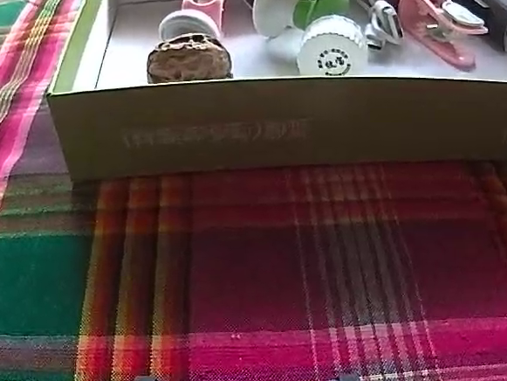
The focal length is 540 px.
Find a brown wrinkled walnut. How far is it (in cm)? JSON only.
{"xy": [188, 57], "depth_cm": 17.4}
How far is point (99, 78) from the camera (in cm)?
21.3
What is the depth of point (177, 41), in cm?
17.9
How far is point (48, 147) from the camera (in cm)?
18.7
